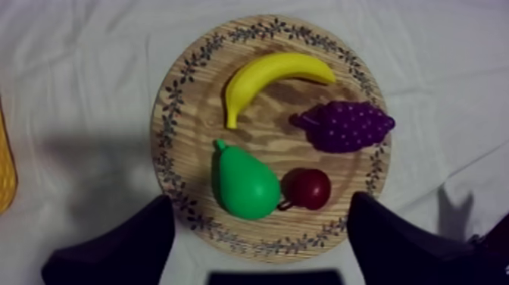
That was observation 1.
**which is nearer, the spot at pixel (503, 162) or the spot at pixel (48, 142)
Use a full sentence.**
Measured from the camera, the closer of the spot at pixel (503, 162) and the spot at pixel (48, 142) is the spot at pixel (48, 142).

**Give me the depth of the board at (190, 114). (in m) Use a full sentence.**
The camera is separated from the board at (190, 114) by 0.345 m.

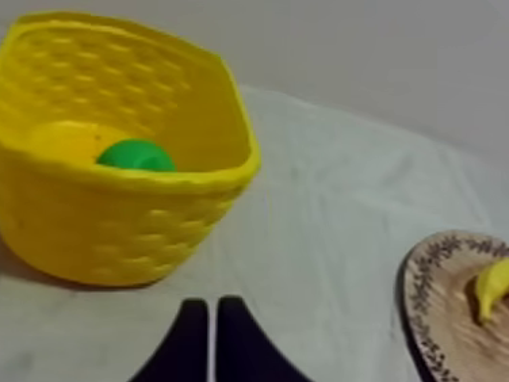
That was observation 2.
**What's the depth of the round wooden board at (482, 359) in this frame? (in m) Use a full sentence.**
In this image, the depth of the round wooden board at (482, 359) is roughly 0.431 m.

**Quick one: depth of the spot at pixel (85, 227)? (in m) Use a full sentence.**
The distance between the lens and the spot at pixel (85, 227) is 0.300 m.

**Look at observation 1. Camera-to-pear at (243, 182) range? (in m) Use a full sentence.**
The pear at (243, 182) appears at a camera distance of 0.303 m.

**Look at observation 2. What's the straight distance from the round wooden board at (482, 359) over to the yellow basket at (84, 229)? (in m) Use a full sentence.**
Going straight from the round wooden board at (482, 359) to the yellow basket at (84, 229) covers 0.363 m.

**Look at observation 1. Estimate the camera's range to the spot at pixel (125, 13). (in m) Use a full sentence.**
The image puts the spot at pixel (125, 13) at a depth of 0.340 m.

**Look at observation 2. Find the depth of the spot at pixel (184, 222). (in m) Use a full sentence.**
Along the camera's viewing axis, the spot at pixel (184, 222) is 0.326 m out.

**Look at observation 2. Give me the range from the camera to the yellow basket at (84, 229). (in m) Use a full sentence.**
The depth of the yellow basket at (84, 229) is 0.301 m.

